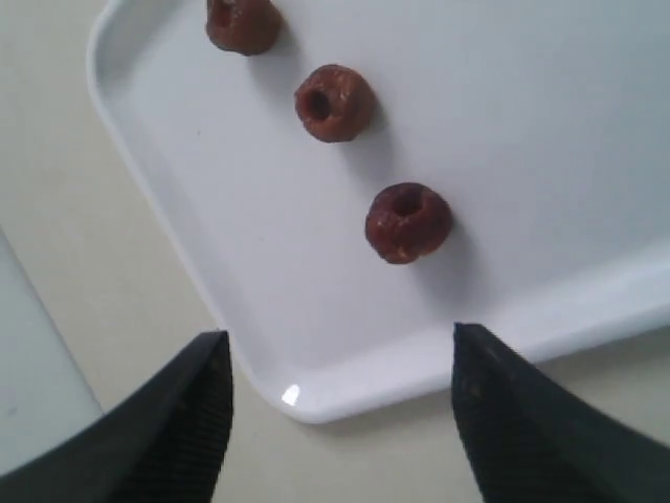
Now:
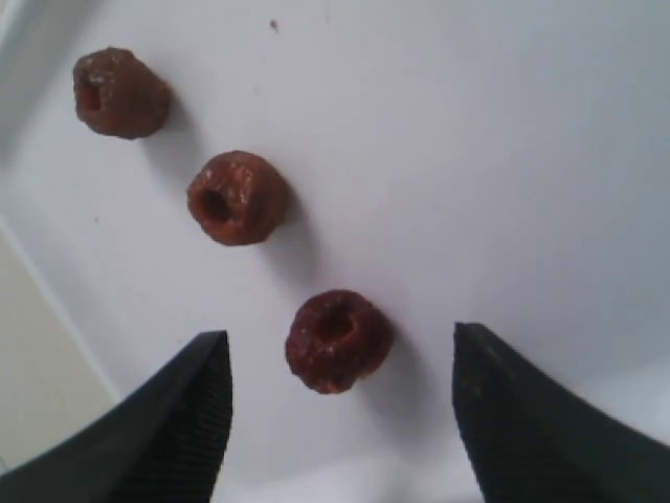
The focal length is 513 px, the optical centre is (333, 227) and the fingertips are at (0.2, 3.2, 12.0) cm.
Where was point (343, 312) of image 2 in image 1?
[415, 197]
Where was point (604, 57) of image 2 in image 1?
out of view
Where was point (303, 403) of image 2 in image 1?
[368, 275]
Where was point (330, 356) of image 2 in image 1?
[403, 225]
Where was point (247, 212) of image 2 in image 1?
[345, 109]
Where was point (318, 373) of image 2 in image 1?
[391, 241]
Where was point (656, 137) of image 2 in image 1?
out of view
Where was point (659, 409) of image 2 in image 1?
out of view
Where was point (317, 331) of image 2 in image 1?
[393, 207]
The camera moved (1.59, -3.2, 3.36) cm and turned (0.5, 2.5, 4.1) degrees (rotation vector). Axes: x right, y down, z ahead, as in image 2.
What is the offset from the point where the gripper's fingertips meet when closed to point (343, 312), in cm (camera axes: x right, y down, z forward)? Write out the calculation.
Same point in image 1: (415, 197)
Lens distortion: small
Corrected for the turn = (415, 197) rotated by (-0.5, -2.5, -4.1) degrees = (390, 197)
Disparity in y = 197 - 312 = -115 px
Pixels from centre = 197 - 227 = -30 px
Depth = (focal length * move down - pixels from centre * move ahead) / disparity = (513 * (-3.2) - (-30) * 3.36) / (-115) = (-1641.6 - (-100.8)) / (-115) = -1540.8 / (-115) = 13.4 cm
Right of the camera = (x - centre x) * depth / focal length = (343 - 333) * 13.4 / 513 = 0.3 cm
Down from the camera = (y - centre y) * depth / focal length = (312 - 227) * 13.4 / 513 = 2.2 cm
From the fingertips = (right, down, depth) - fingertips = (0.3, 2.2, 13.4) - (0.2, 3.2, 12.0) = (0.1, -1.0, 1.4) cm
Between the fingers? no
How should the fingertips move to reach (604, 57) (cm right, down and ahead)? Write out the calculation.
Same point in image 1: out of view, so can't triangulate
Estimated depth ≈ 10.0 cm
Right of the camera = (x - centre x) * depth / focal length = (604 - 333) * 10.0 / 513 = 5.3 cm
Down from the camera = (y - centre y) * depth / focal length = (57 - 227) * 10.0 / 513 = -3.3 cm
From the fingertips = (right, down, depth) - fingertips = (5.3, -3.3, 10.0) - (0.2, 3.2, 12.0) = (5.1, -6.5, -2.0) cm
Between the fingers? no
